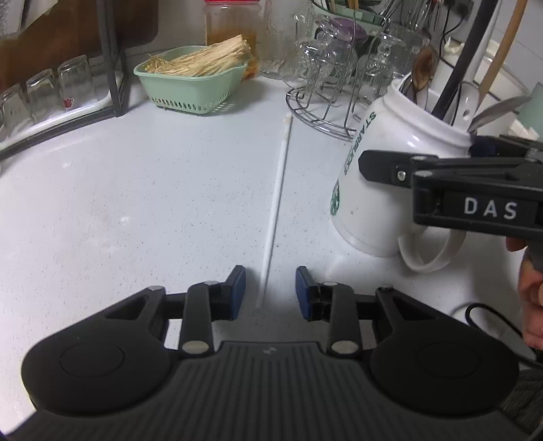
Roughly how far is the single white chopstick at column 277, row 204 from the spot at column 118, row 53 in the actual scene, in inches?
Approximately 13.0 inches
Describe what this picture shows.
A black gripper reaches over a white table with a thin white stick on it, a green basket and glassware at the back, and a white container of utensils on the right near a person's hand.
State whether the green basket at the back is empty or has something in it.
The green basket has a pile of thin, light tan sticks or strands in it.
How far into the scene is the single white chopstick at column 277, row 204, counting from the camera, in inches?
Approximately 8.8 inches
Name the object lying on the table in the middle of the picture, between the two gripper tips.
It is a thin white stick that looks like a chopstick.
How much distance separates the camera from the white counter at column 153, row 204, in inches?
Approximately 8.2 inches
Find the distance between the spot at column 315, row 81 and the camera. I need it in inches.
Approximately 12.6 inches
